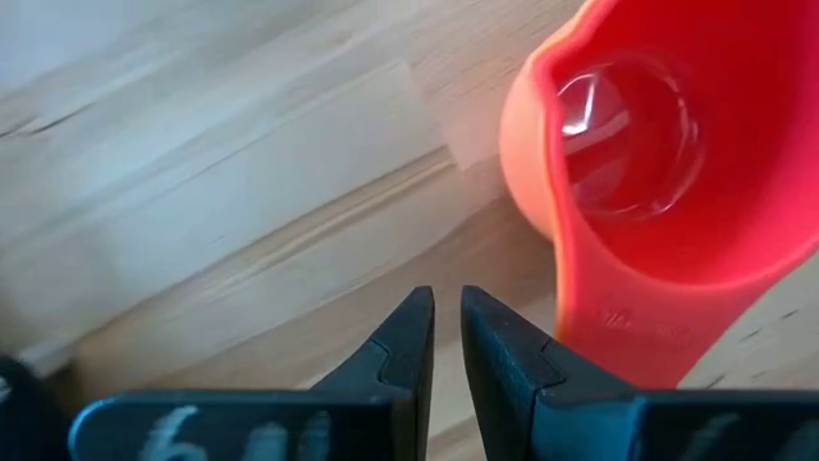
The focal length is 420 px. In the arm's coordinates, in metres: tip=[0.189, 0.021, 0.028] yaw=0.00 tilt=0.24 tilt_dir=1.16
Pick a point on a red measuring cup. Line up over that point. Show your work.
Red measuring cup: at (660, 127)
Where the gripper would land: (428, 269)
Offset right in the picture ≈ 0.079 m
Offset up in the picture ≈ 0.051 m
Picture right, in the arm's axes = (cos(yaw), sin(yaw)) = (cos(0.00), sin(0.00)) = (1.000, 0.000)
Picture up, in the arm's axes = (-sin(yaw), cos(yaw)) = (0.000, 1.000)
Move = offset right × picture right + offset up × picture up = 0.079 × (1.000, 0.000) + 0.051 × (0.000, 1.000) = (0.079, 0.051) m
New position = tip + move = (0.189, 0.021) + (0.079, 0.051) = (0.268, 0.072) m
Distance to move = √(0.079² + 0.051²) = 0.094 m
Lined up before the move (within 0.02 m)? 0.094 ≥ 0.02, so no
